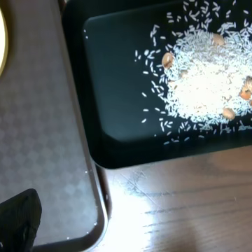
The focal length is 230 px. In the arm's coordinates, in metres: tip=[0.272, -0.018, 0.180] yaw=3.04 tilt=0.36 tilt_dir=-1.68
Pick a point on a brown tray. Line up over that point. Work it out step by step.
Brown tray: pixel (31, 168)
Going straight down, the gripper lands at: (148, 143)
Offset right in the picture ≈ -0.150 m
Offset up in the picture ≈ -0.034 m
Picture right, in the arm's axes = (cos(yaw), sin(yaw)) = (cos(3.04), sin(3.04)) = (-0.995, 0.101)
Picture up, in the arm's axes = (-sin(yaw), cos(yaw)) = (-0.101, -0.995)
Move = offset right × picture right + offset up × picture up = -0.150 × (-0.995, 0.101) + (-0.034) × (-0.101, -0.995) = (0.153, 0.019) m
Target = tip + move = (0.272, -0.018) + (0.153, 0.019) = (0.425, 0.001) m
Distance to move = √(0.153² + 0.019²) = 0.154 m
Lined up to begin with (within 0.02 m)? 0.154 ≥ 0.02, so no
